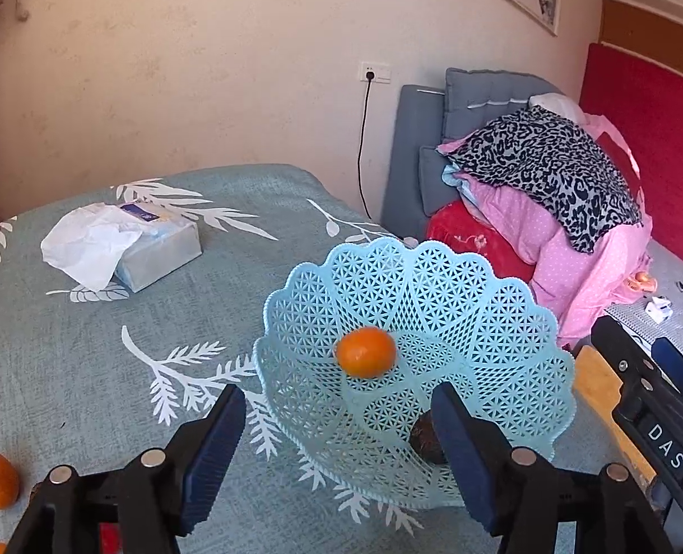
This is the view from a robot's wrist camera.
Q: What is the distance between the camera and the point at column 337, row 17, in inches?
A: 43.1 inches
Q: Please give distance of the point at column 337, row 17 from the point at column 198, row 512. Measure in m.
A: 1.508 metres
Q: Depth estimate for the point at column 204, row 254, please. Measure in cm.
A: 35.7 centimetres
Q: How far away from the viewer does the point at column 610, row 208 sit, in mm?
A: 933 millimetres
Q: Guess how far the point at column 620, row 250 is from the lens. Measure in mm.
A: 921 millimetres
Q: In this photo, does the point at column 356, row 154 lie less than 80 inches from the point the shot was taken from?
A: yes
